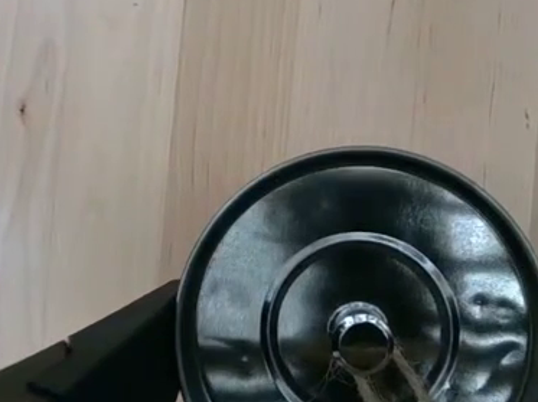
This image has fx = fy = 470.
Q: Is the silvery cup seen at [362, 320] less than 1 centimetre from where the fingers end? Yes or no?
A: no
